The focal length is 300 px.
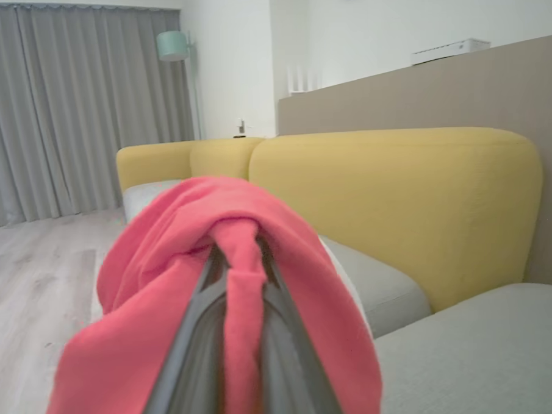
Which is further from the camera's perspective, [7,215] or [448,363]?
[7,215]

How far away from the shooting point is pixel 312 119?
62.27 inches

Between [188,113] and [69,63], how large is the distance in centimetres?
127.0

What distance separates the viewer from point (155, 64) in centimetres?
315.2

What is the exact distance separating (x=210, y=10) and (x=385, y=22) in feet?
5.432

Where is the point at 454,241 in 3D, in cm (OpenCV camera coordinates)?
(40.2, 8.0, 71.6)

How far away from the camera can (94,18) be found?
9.121 feet

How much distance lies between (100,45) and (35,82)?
73.5cm

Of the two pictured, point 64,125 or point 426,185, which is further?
point 64,125

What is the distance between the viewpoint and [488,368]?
0.405 meters

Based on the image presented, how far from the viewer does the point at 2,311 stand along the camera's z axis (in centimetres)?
117.9

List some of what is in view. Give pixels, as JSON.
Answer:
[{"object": "red garment", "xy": [240, 247]}]

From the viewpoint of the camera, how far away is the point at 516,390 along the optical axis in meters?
0.366

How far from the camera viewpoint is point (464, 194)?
0.693 meters

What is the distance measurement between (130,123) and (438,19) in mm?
2893

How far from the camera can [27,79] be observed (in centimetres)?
255.9

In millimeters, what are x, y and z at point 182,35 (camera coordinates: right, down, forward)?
(-858, -1587, 2721)
